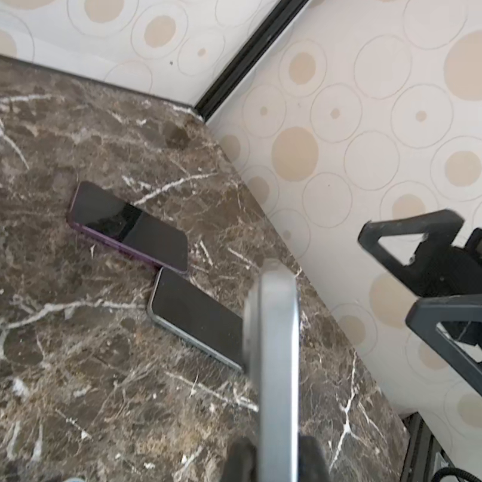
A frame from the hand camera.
Camera-to-phone at (100, 213) range in cm? Roughly is fine. Return JSON. -> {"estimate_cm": 45}
Need the phone at (100, 213)'s length. Report lengths in cm. Roughly is fine. Return JSON. -> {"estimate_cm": 14}
